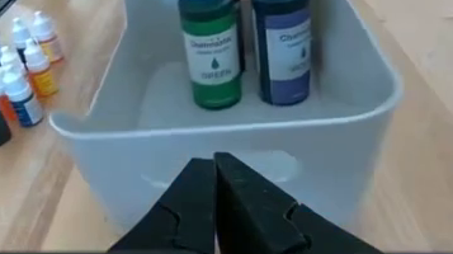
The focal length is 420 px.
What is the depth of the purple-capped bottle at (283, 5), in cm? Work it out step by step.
Physical span ≈ 3.0 cm
Edge pixels: (255, 8), (309, 4)
Span in the image = √((309 − 255)² + (8 − 4)²) = 54 px
Depth = focal length × physical span ÷ span in the image = 420 × 3.0 ÷ 54 = 23.3 cm
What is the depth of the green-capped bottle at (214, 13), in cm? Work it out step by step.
Physical span ≈ 3.1 cm
Edge pixels: (182, 18), (234, 11)
Span in the image = √((234 − 182)² + (18 − 11)²) = 52 px
Depth = focal length × physical span ÷ span in the image = 420 × 3.1 ÷ 52 = 25.0 cm
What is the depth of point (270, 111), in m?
0.267
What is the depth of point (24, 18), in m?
0.507
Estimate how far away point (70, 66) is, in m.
0.381
